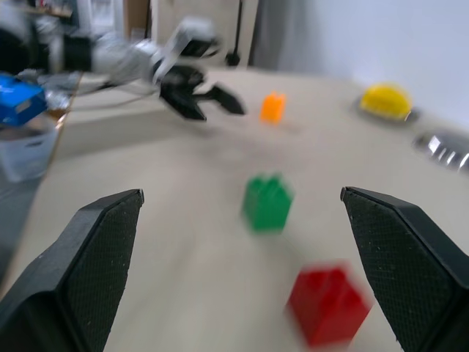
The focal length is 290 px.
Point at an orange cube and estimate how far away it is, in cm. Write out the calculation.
Pixel: (274, 103)
Edge pixels: (269, 123), (276, 93)
Apparent size = √((276 − 269)² + (123 − 93)²) = 31 px
True size ≈ 5.1 cm
Depth = focal length × true size / apparent size = 290 × 5.1 / 31 = 47.7 cm
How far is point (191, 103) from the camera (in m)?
0.381
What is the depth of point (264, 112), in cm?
49.7
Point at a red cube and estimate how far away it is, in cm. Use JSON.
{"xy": [330, 309], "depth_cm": 15.5}
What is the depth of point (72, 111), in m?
0.418
